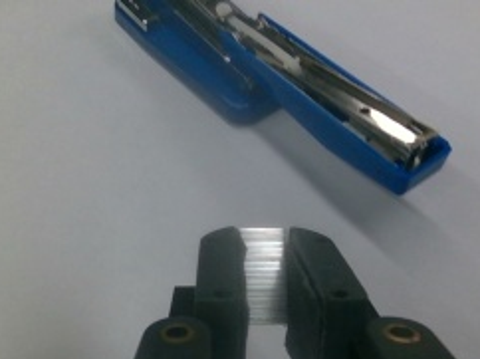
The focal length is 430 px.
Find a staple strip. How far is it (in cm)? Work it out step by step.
Position in the image: (264, 272)
Edges: (262, 228), (264, 323)
Apparent span = sqrt((264 - 262)**2 + (323 - 228)**2) = 95 px
True span ~ 2.2 cm
Distance = focal length * true span / apparent span = 430 * 2.2 / 95 = 10.0 cm
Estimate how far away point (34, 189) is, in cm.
20.2
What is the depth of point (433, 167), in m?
0.151
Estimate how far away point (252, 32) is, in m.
0.197
